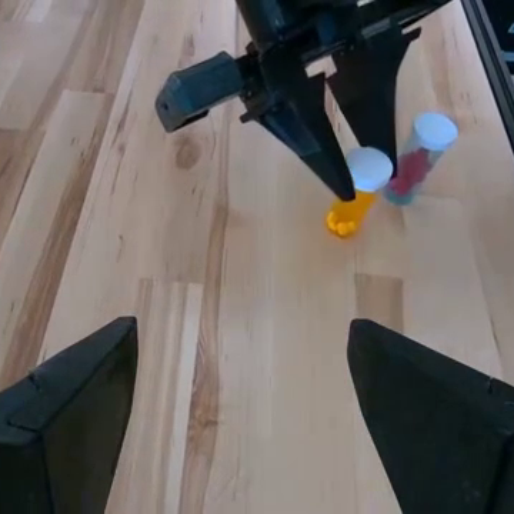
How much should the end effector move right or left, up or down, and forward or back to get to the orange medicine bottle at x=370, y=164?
7.8 centimeters right, 1.8 centimeters up and 16.2 centimeters forward
